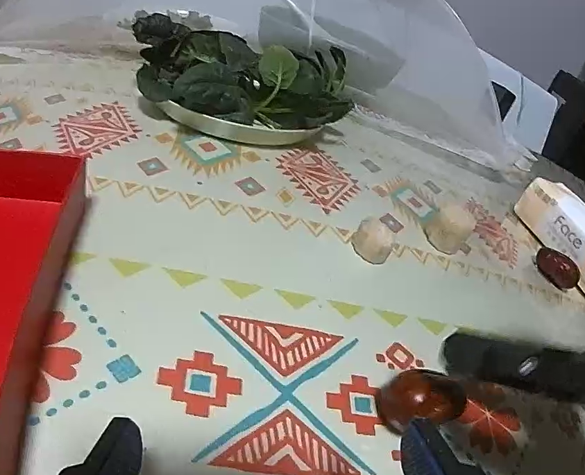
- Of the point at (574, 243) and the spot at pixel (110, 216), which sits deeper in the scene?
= point at (574, 243)
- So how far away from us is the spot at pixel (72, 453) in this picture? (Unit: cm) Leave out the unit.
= 13.2
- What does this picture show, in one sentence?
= It shows a wrist or gripper camera's view of a colourfully patterned tabletop with a plate of leafy greens, a red object, two small pale pieces and a couple of glossy brown items.
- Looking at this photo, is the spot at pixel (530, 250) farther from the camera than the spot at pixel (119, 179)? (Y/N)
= Y.
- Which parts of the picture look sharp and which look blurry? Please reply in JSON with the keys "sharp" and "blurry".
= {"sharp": "the patterned tablecloth and the leafy greens", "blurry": "the dark gripper parts close to the camera"}
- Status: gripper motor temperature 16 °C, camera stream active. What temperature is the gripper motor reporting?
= 16 °C
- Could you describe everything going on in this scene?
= A table is covered with a pale cloth printed with red, teal and yellow-green geometric and floral patterns. A plate of dark leafy greens sits at the back near some clear plastic, with a red object at the left edge and two small pale pieces toward the right. Two shiny reddish-brown items lie on the right side, and dark, blurry gripper parts show along the lower and right edges.
